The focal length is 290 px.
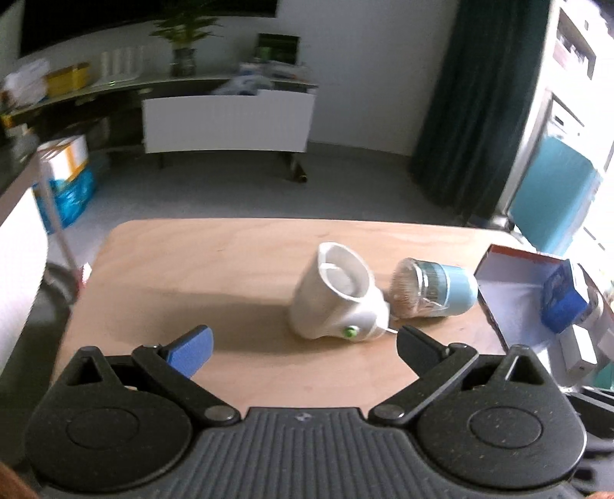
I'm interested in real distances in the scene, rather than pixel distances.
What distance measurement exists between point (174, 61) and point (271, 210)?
742mm

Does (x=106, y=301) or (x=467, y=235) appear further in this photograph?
(x=467, y=235)

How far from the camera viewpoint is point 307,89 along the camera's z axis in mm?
947

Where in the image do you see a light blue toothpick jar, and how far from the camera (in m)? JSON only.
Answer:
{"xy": [434, 289], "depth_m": 0.205}

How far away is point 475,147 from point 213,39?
1.253 metres

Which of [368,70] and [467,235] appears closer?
[467,235]

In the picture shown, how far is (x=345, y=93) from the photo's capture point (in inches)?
49.40

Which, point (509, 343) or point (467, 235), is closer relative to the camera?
point (509, 343)

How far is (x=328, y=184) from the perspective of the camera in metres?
1.226

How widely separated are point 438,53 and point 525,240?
1.098 metres

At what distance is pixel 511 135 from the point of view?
83.0cm

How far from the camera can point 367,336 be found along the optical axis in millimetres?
188

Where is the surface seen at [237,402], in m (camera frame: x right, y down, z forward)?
(-0.041, 0.084, 0.155)

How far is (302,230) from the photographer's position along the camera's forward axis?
294 mm

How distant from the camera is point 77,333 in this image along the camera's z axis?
0.160 m

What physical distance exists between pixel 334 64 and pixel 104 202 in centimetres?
118.9

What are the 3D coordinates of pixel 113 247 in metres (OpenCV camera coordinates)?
(-0.187, -0.015, 0.233)

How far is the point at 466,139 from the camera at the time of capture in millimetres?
1049
